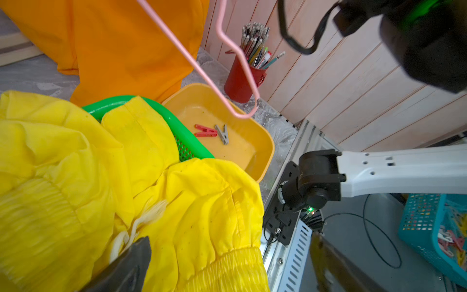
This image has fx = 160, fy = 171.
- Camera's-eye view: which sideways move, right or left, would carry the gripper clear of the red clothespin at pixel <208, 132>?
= right
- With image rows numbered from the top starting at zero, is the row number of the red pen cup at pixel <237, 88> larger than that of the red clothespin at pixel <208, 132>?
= no
